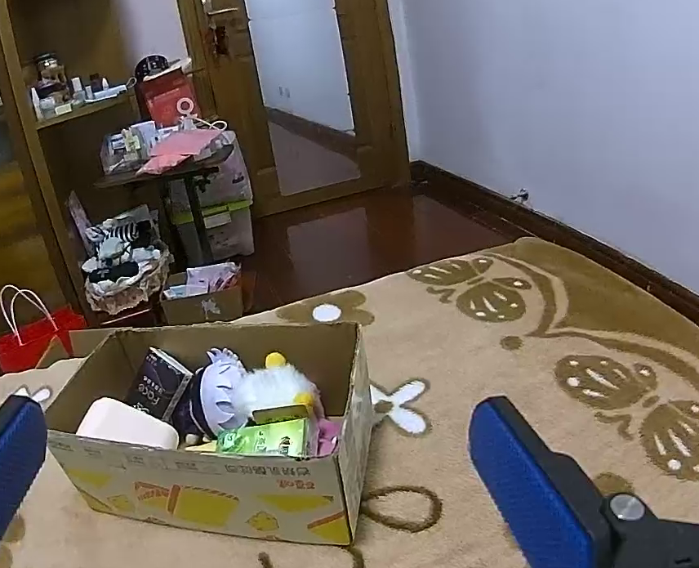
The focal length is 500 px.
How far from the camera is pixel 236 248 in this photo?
5.948ft

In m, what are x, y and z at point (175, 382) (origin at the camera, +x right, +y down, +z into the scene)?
(-0.151, 0.088, 0.420)

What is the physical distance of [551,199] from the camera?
5.350ft

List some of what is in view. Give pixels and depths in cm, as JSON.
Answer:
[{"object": "pale pink soft pack", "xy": [126, 426], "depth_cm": 35.7}, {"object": "black tissue pack", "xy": [161, 383], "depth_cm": 42.1}, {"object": "white-haired plush doll", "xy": [222, 385], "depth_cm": 40.9}, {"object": "green pack", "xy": [269, 436], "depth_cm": 34.4}, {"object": "cardboard box", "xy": [212, 489], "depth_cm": 32.4}, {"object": "fluffy white plush", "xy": [279, 387], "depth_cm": 37.0}]

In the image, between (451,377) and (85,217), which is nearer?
(451,377)

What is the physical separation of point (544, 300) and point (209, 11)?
1.768 metres

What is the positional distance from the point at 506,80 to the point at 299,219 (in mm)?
1079

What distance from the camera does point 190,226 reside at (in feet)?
5.514

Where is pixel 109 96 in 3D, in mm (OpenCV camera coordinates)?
(-711, -568, 1325)

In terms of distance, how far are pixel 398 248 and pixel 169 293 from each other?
86.4cm

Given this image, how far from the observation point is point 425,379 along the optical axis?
49.5cm

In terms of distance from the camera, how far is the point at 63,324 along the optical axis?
3.275 ft

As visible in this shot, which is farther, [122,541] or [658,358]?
[658,358]

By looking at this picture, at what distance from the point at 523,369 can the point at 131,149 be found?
1283 mm

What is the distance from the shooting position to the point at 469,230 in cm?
193.5

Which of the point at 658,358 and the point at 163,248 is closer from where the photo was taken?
the point at 658,358

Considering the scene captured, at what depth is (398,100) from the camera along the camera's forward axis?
2.230 m

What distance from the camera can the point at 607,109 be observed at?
1.260 m
